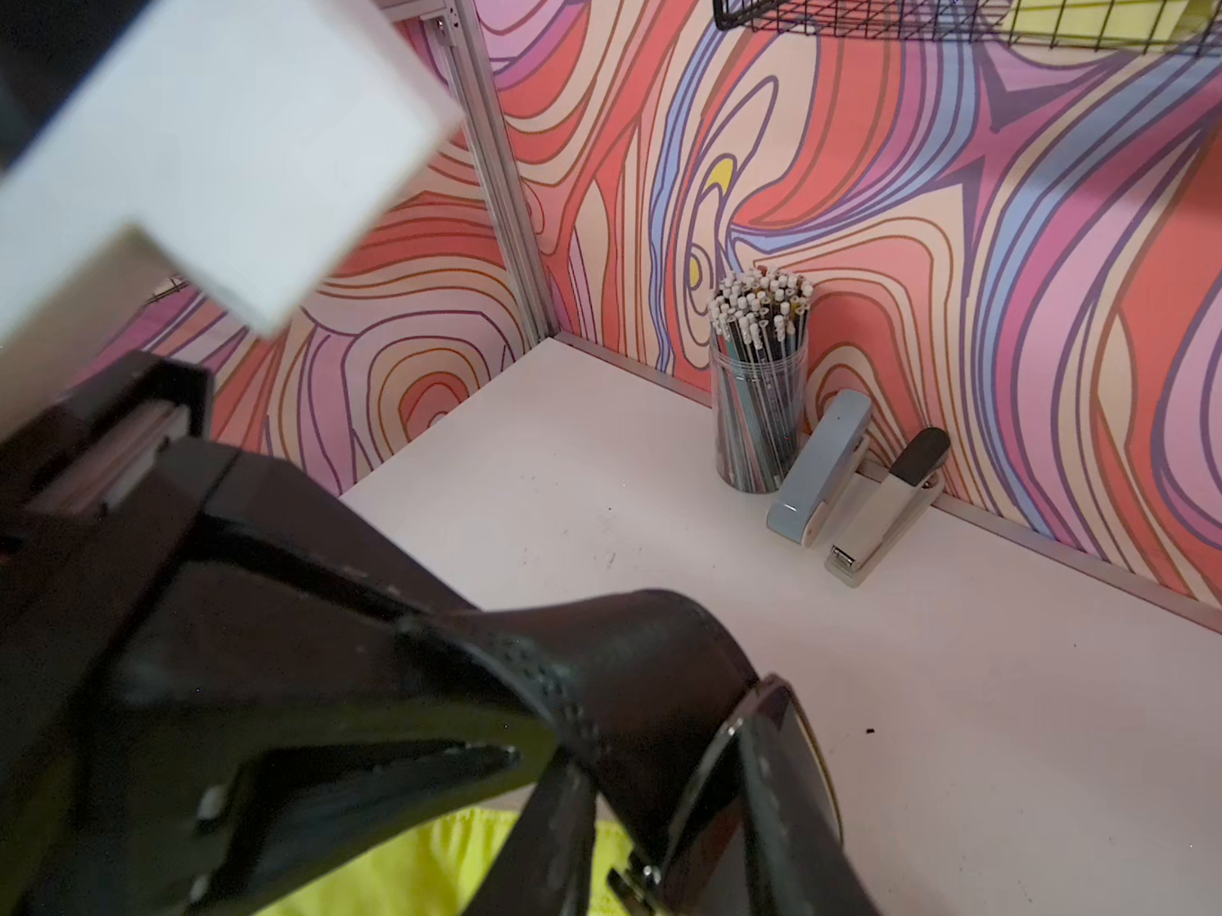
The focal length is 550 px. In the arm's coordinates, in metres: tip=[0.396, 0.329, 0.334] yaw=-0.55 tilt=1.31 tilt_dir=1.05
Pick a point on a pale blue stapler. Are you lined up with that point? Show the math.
Pale blue stapler: pixel (821, 464)
Where the gripper would land if lowered straight down: below the image
Error right in the image ≈ 0.105 m
Error up in the image ≈ 0.318 m
Image right, in the arm's axes = (cos(yaw), sin(yaw)) = (cos(-0.55), sin(-0.55)) = (0.853, -0.523)
Image up, in the arm's axes = (-sin(yaw), cos(yaw)) = (0.523, 0.853)
Move = error right × image right + error up × image up = 0.105 × (0.853, -0.523) + 0.318 × (0.523, 0.853) = (0.256, 0.216) m
New position = tip + move = (0.396, 0.329) + (0.256, 0.216) = (0.652, 0.545) m
Length of the move = √(0.256² + 0.216²) = 0.335 m
Lined up (within 0.02 m)? 0.335 ≥ 0.02, so no
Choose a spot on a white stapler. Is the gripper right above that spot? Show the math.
White stapler: pixel (893, 506)
Where the gripper would land if lowered straight down: below the image
Error right in the image ≈ 0.162 m
Error up in the image ≈ 0.281 m
Image right, in the arm's axes = (cos(yaw), sin(yaw)) = (cos(-0.55), sin(-0.55)) = (0.853, -0.523)
Image up, in the arm's axes = (-sin(yaw), cos(yaw)) = (0.523, 0.853)
Move = error right × image right + error up × image up = 0.162 × (0.853, -0.523) + 0.281 × (0.523, 0.853) = (0.285, 0.155) m
New position = tip + move = (0.396, 0.329) + (0.285, 0.155) = (0.681, 0.484) m
Length of the move = √(0.285² + 0.155²) = 0.324 m
Lined up (within 0.02 m)? 0.324 ≥ 0.02, so no
